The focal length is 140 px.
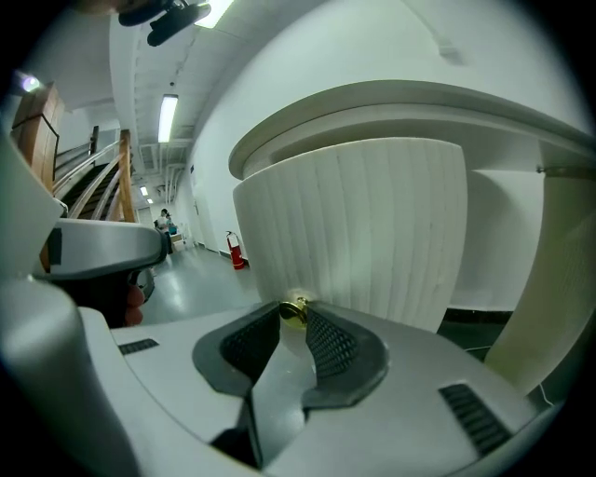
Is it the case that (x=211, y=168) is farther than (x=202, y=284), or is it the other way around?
(x=211, y=168)

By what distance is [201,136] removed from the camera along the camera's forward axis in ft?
5.942

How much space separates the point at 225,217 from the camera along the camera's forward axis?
179.7cm

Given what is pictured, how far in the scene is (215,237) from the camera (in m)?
2.366

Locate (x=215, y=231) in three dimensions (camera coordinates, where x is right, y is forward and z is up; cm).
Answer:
(-145.2, 227.8, 6.5)

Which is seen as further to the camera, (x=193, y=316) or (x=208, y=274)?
(x=208, y=274)

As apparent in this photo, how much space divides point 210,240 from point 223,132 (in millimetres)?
2103

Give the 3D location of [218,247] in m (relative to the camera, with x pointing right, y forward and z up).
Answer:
(-1.496, 2.440, -0.229)

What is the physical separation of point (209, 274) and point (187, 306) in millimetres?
720

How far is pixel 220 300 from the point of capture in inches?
45.03

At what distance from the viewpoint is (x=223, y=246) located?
2222mm

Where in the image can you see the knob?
(294, 310)

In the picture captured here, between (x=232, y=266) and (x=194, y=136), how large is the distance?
267.5 centimetres

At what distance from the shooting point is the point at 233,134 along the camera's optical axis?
47.75 inches

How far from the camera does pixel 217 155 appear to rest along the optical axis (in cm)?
154.3

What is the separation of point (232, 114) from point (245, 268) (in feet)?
6.048

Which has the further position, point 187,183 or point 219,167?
point 187,183

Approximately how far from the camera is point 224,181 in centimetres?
155.7
